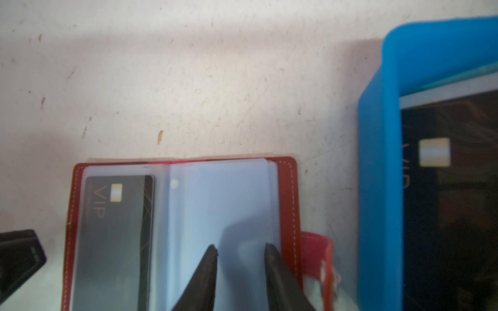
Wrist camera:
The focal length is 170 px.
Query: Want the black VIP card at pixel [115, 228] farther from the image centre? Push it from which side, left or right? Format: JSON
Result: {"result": "right"}
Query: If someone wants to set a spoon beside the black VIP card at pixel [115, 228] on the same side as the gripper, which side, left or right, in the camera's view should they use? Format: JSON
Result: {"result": "right"}
